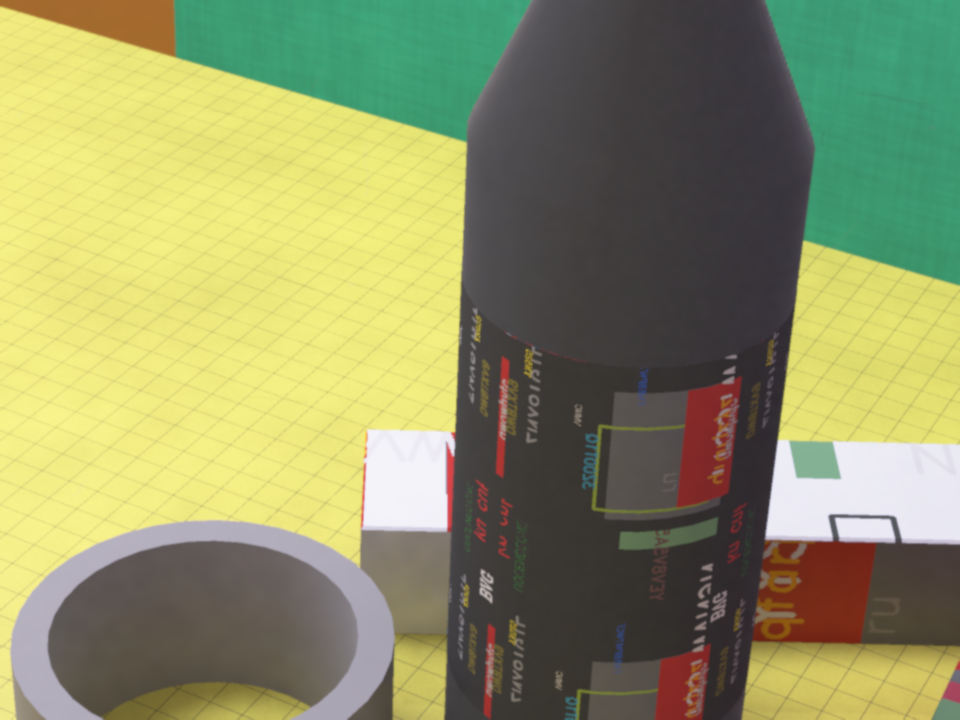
Determine whether the spot at pixel (405, 230) is located at a distance greater than 20 in from the camera.
yep
The spot at pixel (489, 504) and the spot at pixel (445, 581): which of them is farther from the lens?
Probably the spot at pixel (445, 581).
How far from the camera would you say the spot at pixel (226, 545) is?
Its depth is about 24.7 in.
Is the spot at pixel (722, 597) less than 10 in from the camera?
nope
Is the gap between the camera and the spot at pixel (151, 65) smaller than 20 in?
nope
